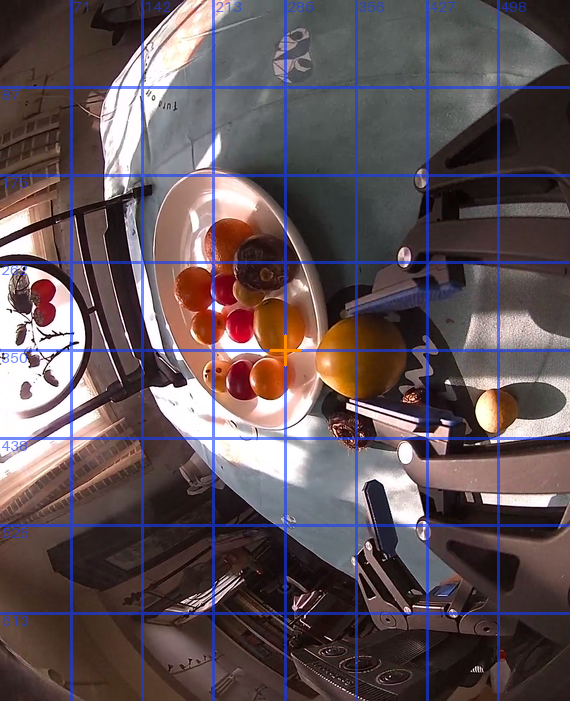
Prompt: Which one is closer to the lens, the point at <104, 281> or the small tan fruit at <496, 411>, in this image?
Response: The small tan fruit at <496, 411>

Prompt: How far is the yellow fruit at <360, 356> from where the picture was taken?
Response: Approx. 107 millimeters

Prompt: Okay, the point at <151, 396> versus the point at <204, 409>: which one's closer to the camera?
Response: The point at <204, 409>

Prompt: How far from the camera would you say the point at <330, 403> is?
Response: Approx. 233 millimeters

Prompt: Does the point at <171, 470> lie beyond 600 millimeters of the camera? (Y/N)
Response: Y

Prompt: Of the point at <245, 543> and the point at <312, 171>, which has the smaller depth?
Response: The point at <312, 171>

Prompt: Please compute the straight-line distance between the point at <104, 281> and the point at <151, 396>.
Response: Approx. 549 millimeters

